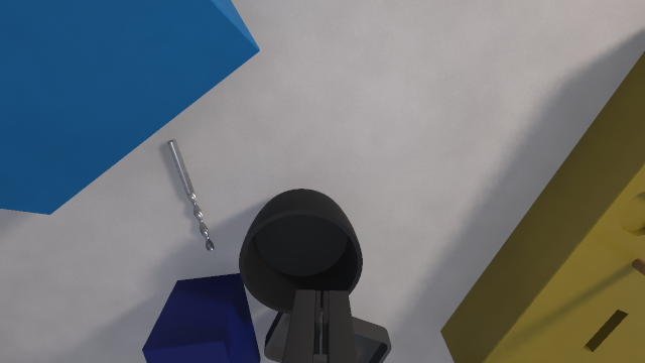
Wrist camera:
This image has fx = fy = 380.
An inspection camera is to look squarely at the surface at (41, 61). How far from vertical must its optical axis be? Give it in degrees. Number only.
49
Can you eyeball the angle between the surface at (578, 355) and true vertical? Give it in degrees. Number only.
90
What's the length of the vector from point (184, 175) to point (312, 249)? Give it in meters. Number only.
0.072
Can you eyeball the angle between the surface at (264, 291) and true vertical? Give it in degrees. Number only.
3
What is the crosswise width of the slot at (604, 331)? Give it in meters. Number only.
0.007
